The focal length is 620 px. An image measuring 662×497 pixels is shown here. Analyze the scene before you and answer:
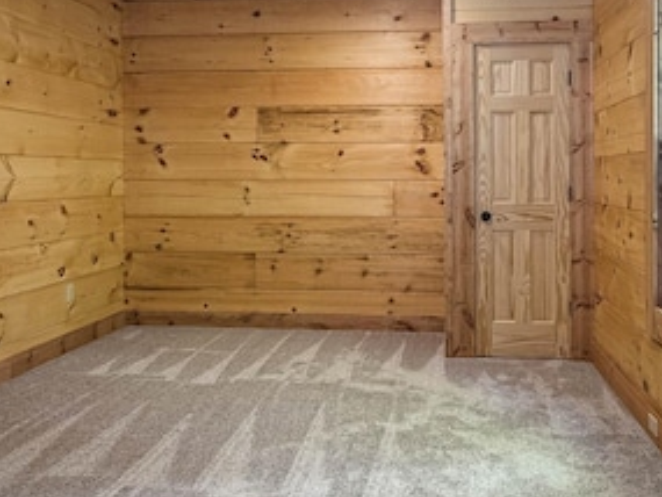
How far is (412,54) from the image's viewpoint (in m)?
4.49

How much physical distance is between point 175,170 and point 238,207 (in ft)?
1.88

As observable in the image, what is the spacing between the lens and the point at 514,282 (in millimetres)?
3874

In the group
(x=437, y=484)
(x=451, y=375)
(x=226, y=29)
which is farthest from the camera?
(x=226, y=29)

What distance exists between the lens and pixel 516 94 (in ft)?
12.4

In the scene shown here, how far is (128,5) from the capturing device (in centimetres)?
480

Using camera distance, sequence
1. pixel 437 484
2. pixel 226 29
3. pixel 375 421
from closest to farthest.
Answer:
pixel 437 484
pixel 375 421
pixel 226 29

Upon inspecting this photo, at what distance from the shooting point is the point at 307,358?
4.00 metres

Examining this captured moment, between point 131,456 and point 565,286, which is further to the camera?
point 565,286

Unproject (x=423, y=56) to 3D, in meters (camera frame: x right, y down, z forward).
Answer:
(0.70, -1.43, 4.48)

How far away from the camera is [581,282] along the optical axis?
380 centimetres

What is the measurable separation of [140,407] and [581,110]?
9.84ft

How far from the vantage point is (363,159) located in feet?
15.2

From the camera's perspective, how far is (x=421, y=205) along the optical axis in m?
4.60

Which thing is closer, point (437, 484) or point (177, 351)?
point (437, 484)

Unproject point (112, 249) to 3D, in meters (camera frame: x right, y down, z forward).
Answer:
(-1.62, -0.01, 4.80)

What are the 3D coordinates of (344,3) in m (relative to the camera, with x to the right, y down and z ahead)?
(0.12, -1.84, 4.53)

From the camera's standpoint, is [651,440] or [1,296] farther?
[1,296]

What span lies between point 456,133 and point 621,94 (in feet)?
3.33

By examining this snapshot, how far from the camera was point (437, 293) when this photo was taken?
463 cm

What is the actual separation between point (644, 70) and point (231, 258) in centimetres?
320

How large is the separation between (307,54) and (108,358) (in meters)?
2.53

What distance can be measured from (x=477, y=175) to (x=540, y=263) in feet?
2.21
